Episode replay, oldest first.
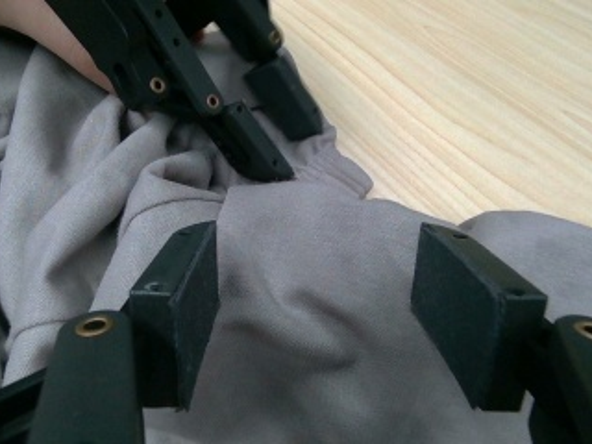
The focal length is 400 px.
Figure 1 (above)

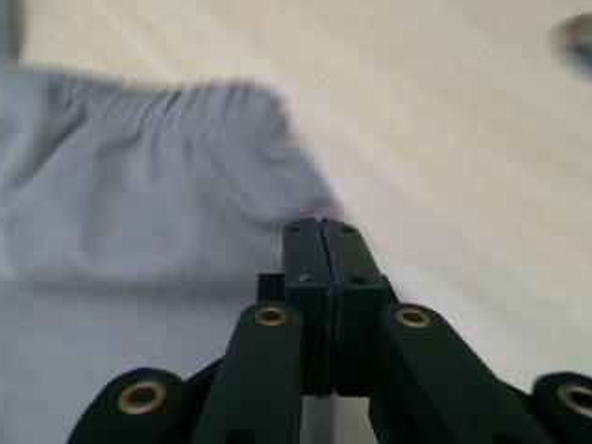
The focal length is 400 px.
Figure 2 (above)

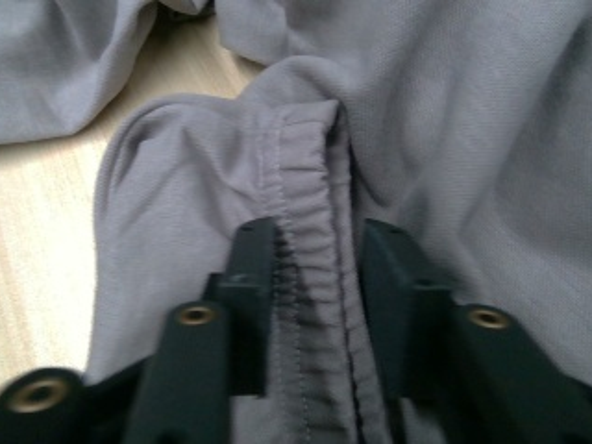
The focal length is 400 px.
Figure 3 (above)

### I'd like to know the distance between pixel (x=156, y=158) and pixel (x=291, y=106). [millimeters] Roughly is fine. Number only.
41

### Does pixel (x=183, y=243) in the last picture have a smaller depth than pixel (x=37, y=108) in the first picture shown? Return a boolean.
true

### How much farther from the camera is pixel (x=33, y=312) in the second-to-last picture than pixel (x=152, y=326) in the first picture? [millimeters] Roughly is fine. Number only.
57

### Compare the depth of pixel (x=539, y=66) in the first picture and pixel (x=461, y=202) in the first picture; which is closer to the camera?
pixel (x=461, y=202) in the first picture

